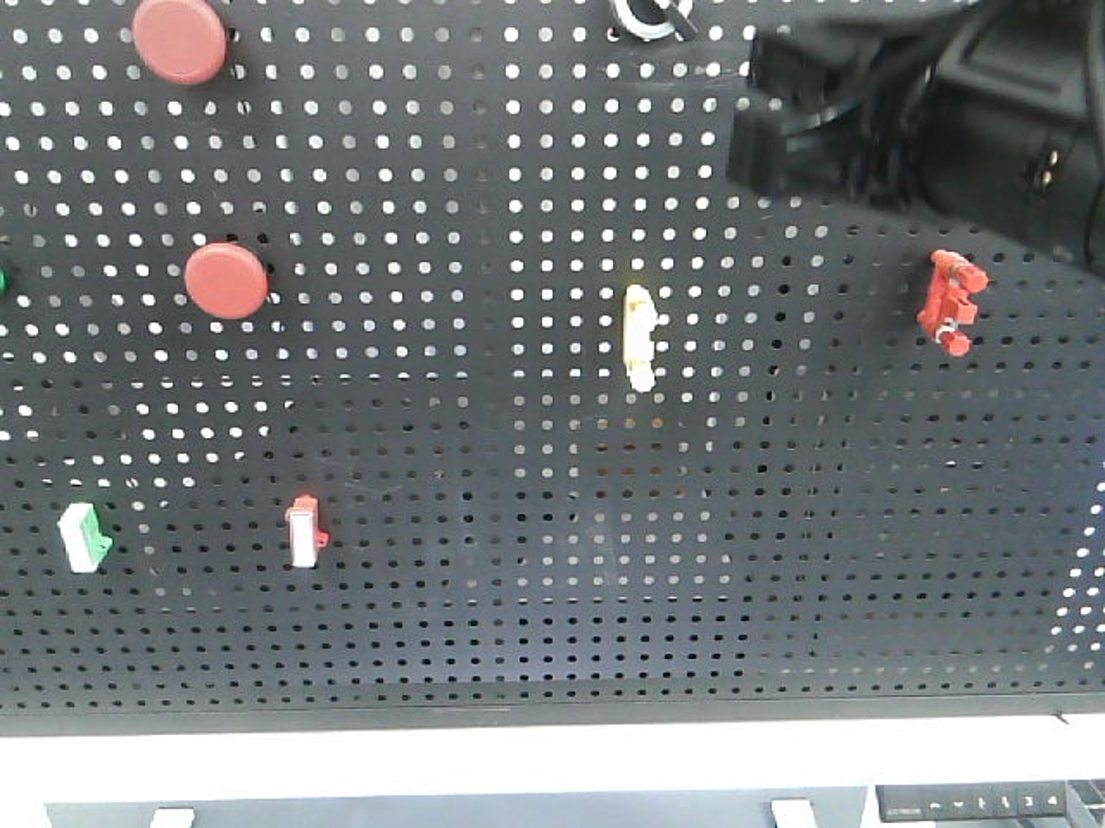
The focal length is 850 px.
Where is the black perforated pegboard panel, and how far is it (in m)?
(368, 366), 0.462 m
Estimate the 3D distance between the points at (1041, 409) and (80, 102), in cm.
53.1
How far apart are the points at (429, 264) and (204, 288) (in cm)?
11.0
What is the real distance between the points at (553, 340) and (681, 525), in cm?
14.2
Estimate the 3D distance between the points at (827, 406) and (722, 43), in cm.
20.4
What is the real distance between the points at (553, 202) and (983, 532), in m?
0.34
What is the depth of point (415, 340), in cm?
45.7
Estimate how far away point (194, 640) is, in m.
0.54
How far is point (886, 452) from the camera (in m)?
0.50
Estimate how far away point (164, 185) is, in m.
0.42
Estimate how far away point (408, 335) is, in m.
0.46
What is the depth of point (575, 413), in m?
0.48
